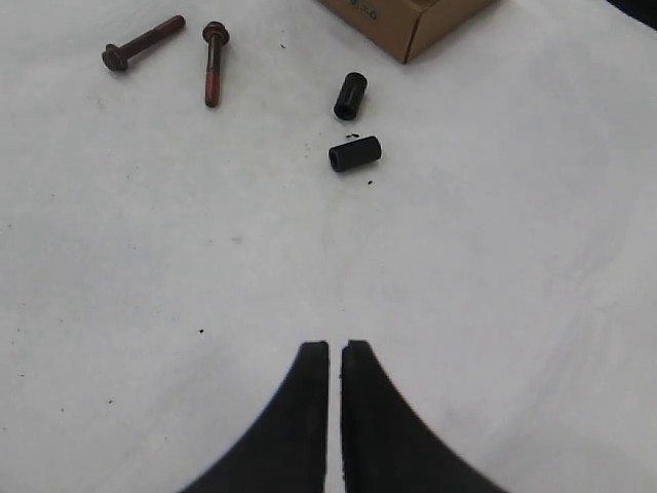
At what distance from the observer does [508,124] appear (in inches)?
15.72

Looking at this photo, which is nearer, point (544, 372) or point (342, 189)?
point (544, 372)

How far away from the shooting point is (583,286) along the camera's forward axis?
0.337m

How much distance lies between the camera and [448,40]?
43.7 cm

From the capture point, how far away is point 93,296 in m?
0.293

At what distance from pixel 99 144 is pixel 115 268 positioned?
9.5 centimetres

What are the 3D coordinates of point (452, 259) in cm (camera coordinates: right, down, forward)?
(7.9, 2.3, 33.4)

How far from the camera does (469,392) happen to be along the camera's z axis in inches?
11.52

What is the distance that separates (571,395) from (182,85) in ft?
1.102

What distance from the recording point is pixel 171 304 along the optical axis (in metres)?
0.296

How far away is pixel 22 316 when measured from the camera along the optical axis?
28.3 cm

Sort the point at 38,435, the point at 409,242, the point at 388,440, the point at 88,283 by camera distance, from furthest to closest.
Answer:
the point at 409,242
the point at 88,283
the point at 38,435
the point at 388,440

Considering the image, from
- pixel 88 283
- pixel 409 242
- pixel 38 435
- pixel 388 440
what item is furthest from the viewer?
pixel 409 242

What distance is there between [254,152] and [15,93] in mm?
172

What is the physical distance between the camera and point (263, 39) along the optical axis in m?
0.410

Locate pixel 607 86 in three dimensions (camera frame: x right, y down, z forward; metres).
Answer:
(0.235, -0.118, 0.435)

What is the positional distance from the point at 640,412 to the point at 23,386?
13.69 inches

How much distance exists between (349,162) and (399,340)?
0.411 feet

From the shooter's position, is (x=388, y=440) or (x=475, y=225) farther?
(x=475, y=225)

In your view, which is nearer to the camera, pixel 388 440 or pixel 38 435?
pixel 388 440

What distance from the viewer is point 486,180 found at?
37.0 cm

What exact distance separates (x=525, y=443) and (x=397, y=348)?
86 millimetres

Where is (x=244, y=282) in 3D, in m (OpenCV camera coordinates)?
(-0.055, 0.036, 0.308)
